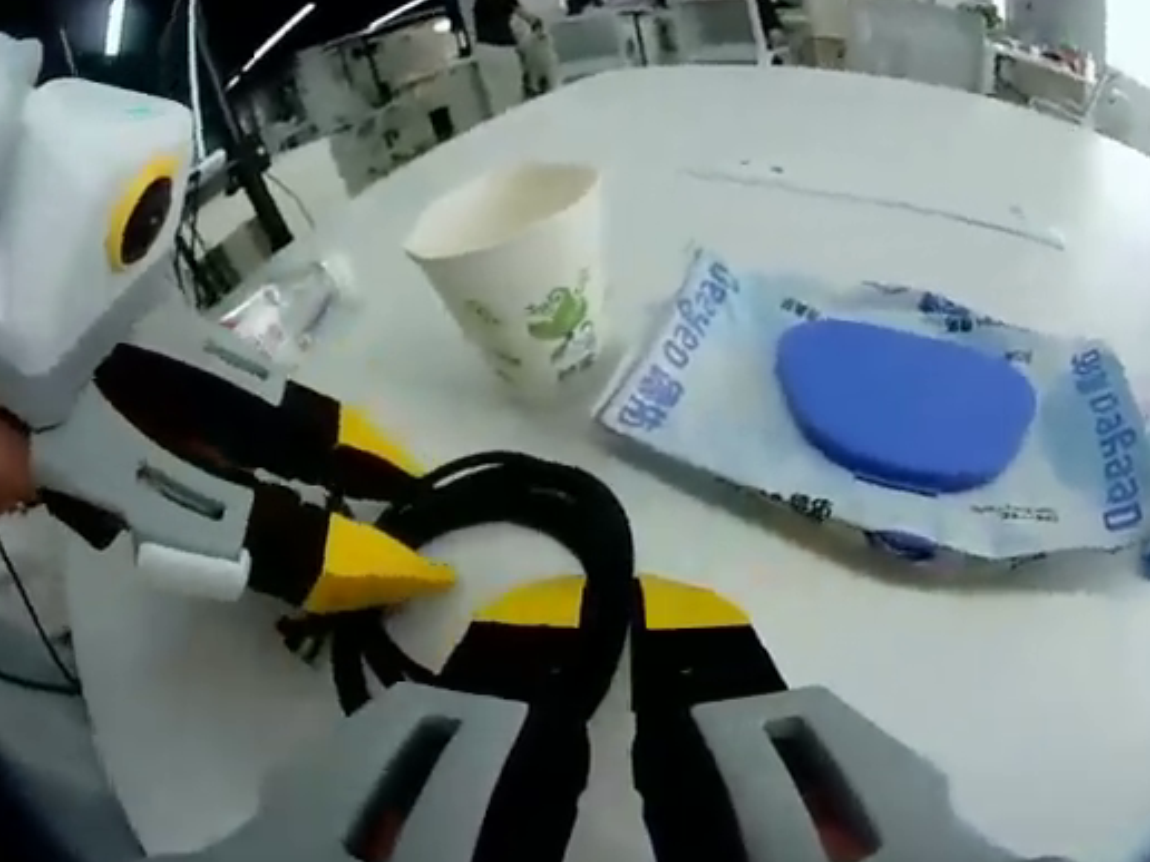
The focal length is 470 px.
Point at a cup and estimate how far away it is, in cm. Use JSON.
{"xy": [509, 246], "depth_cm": 13.5}
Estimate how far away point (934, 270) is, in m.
0.207
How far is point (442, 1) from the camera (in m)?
3.732
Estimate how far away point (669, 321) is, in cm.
18.3
